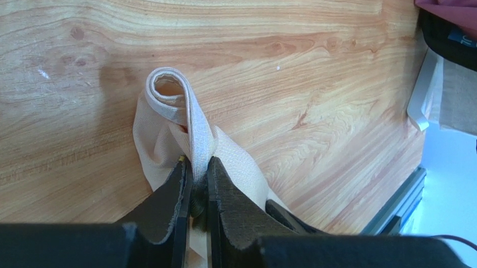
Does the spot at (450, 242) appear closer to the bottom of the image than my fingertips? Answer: yes
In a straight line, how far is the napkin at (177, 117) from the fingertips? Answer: 2.5 centimeters
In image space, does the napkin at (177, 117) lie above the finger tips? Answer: yes
